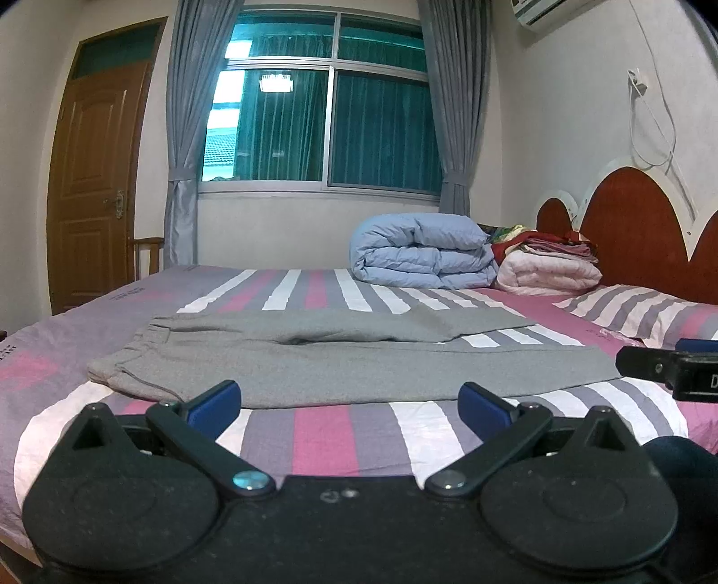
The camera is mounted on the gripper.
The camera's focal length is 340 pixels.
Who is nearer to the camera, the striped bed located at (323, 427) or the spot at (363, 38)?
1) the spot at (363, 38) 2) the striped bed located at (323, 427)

2)

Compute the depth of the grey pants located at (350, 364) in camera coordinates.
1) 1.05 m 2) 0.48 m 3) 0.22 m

2)

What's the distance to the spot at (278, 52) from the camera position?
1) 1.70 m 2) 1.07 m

1)

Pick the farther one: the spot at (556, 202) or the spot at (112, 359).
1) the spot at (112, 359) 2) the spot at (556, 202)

2)

